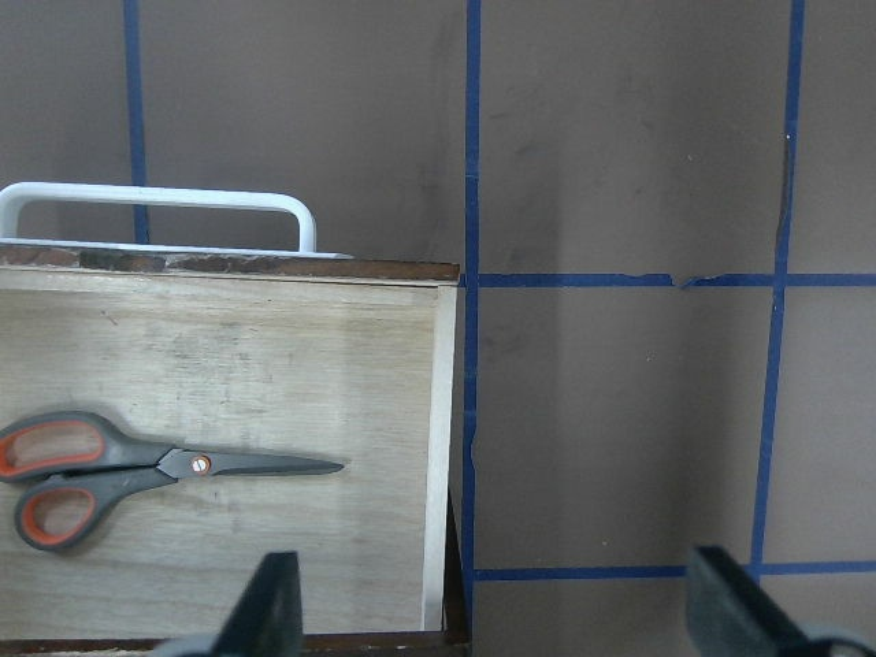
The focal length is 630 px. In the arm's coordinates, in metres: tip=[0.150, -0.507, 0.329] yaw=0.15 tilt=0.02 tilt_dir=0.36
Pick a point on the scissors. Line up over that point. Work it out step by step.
Scissors: pixel (96, 466)
Going straight down, the gripper lands at: (457, 412)
Error right in the image: about -0.204 m
Error up in the image: about -0.034 m
Image right, in the arm's axes = (cos(yaw), sin(yaw)) = (cos(0.15), sin(0.15)) = (0.989, 0.149)
Image up, in the arm's axes = (-sin(yaw), cos(yaw)) = (-0.149, 0.989)
Move = error right * image right + error up * image up = -0.204 * (0.989, 0.149) + (-0.034) * (-0.149, 0.989) = (-0.197, -0.064) m
Goal = tip + move = (0.150, -0.507) + (-0.197, -0.064) = (-0.047, -0.571) m
Length of the move = sqrt((-0.197)^2 + (-0.064)^2) = 0.207 m
Lined up before the move (within 0.02 m)? 0.207 >= 0.02, so no
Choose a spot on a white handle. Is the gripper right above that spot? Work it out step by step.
White handle: pixel (17, 195)
Going straight down, the gripper lands at: (457, 412)
Error right in the image: about -0.226 m
Error up in the image: about 0.116 m
Image right, in the arm's axes = (cos(yaw), sin(yaw)) = (cos(0.15), sin(0.15)) = (0.989, 0.149)
Image up, in the arm's axes = (-sin(yaw), cos(yaw)) = (-0.149, 0.989)
Move = error right * image right + error up * image up = -0.226 * (0.989, 0.149) + 0.116 * (-0.149, 0.989) = (-0.241, 0.081) m
Goal = tip + move = (0.150, -0.507) + (-0.241, 0.081) = (-0.091, -0.426) m
Length of the move = sqrt((-0.241)^2 + 0.081^2) = 0.254 m
Lined up (within 0.02 m)? 0.254 >= 0.02, so no
